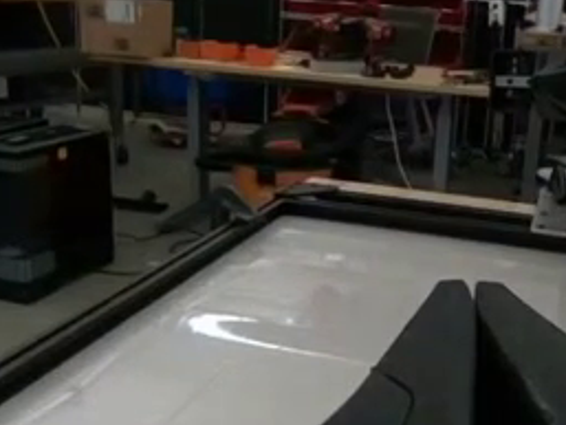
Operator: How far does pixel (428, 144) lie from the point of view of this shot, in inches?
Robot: 129.4 in
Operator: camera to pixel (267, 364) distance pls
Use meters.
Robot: 0.512 m
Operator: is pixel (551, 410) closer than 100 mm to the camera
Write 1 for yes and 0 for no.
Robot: 1
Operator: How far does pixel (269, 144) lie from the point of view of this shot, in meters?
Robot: 2.779 m
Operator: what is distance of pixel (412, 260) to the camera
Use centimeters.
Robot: 69.5 cm
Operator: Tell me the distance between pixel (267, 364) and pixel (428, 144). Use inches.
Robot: 113.8 in
